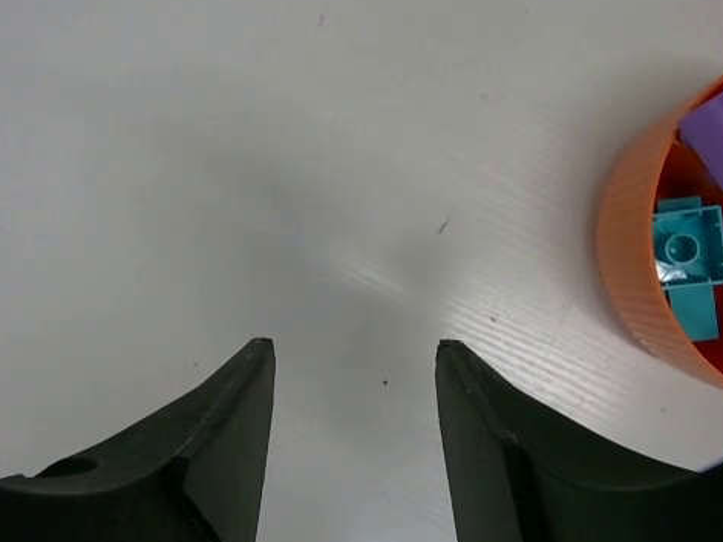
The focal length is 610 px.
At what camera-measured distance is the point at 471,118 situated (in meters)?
0.327

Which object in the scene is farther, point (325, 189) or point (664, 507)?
point (325, 189)

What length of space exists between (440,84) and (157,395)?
0.234 m

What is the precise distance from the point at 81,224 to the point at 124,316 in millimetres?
58

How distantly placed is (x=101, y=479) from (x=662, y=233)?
0.791 feet

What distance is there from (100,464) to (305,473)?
271mm

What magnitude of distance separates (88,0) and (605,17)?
29.2cm

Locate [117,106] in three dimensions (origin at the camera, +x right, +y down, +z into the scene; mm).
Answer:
(-140, -94, 343)

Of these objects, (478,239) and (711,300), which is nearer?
(711,300)

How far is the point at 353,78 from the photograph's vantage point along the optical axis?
333mm

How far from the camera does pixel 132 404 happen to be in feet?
1.116

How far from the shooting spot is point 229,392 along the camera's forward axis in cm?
10.6

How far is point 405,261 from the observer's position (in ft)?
1.080

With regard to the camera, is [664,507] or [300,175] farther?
[300,175]

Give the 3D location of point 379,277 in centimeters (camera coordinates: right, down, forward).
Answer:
(1.0, 0.4, 33.0)

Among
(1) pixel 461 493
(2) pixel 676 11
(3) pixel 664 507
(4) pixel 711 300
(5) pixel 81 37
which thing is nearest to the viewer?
(3) pixel 664 507

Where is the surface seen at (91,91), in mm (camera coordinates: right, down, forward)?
(-155, -103, 344)

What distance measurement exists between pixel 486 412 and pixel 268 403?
0.062 metres

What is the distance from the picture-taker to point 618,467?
7.0cm

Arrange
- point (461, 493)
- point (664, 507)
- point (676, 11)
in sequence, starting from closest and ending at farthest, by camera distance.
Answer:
1. point (664, 507)
2. point (461, 493)
3. point (676, 11)

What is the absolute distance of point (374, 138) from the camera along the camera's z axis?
1.087ft

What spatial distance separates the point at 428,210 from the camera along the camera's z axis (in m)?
0.329

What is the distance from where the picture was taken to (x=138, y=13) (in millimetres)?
342
